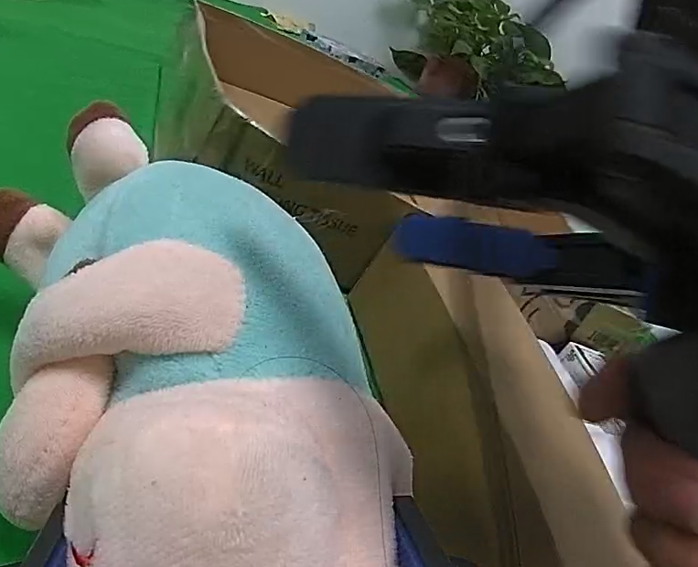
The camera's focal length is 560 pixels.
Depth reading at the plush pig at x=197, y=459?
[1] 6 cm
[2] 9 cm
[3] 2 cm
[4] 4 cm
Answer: 2
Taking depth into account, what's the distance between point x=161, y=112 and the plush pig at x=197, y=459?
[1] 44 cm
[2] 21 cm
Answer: 1
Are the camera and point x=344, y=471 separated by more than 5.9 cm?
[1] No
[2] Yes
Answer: 2
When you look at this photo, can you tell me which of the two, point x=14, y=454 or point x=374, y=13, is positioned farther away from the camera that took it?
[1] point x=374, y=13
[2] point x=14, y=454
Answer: 1
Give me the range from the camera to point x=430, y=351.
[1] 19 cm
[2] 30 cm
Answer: 2
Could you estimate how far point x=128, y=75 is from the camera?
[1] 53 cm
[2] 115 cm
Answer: 1
